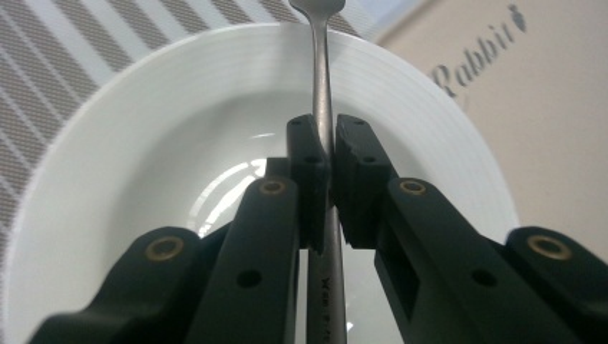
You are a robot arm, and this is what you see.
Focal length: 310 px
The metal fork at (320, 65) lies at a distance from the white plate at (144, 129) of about 80 mm.
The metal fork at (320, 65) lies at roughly 122 mm from the camera.
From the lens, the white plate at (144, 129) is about 134 mm away.
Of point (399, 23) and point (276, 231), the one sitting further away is point (399, 23).
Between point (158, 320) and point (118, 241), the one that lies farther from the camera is point (118, 241).
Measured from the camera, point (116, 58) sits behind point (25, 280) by 53 mm.
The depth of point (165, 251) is 62 mm.
